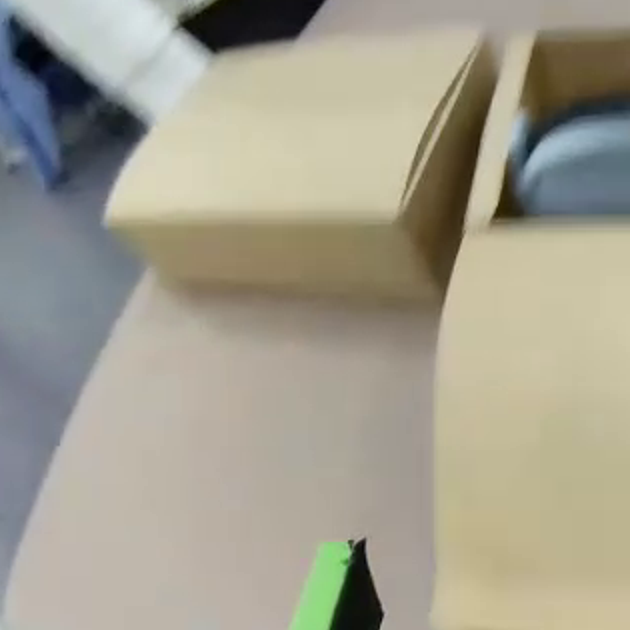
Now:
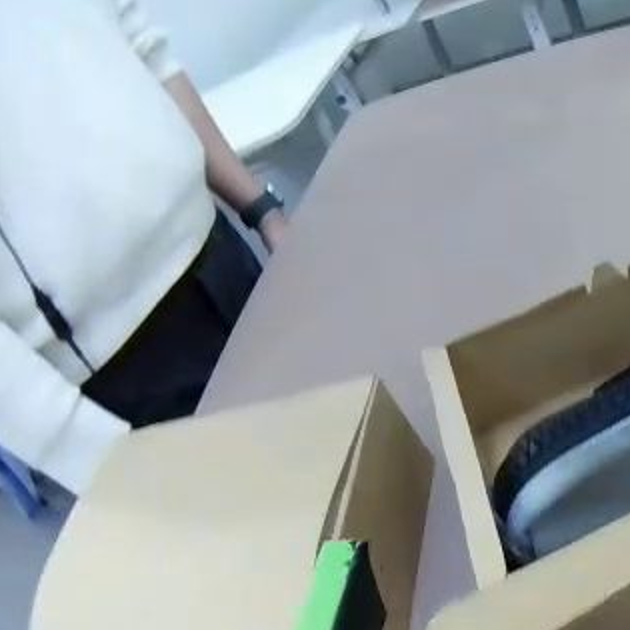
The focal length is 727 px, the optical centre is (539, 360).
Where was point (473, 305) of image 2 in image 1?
[568, 6]
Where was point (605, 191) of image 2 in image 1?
out of view
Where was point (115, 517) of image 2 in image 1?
[214, 113]
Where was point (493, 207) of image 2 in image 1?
out of view
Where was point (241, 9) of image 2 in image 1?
out of view
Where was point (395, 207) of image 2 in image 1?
out of view
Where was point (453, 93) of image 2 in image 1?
out of view
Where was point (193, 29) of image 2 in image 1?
out of view
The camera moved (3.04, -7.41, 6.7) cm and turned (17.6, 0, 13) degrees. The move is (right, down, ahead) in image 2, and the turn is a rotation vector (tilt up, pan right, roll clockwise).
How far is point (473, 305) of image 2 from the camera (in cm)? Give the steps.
Match in image 1: (568, 6)
Lens distortion: too large to triangulate
Depth: about 59.3 cm
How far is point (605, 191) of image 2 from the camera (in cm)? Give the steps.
Match in image 1: out of view, so can't triangulate
Depth: about 65.5 cm
